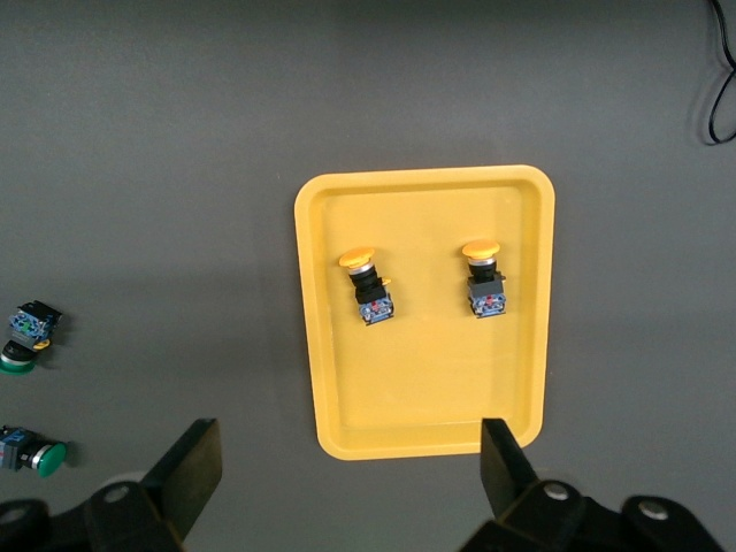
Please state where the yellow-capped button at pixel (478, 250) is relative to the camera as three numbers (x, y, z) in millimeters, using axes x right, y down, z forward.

[112, -29, 465]

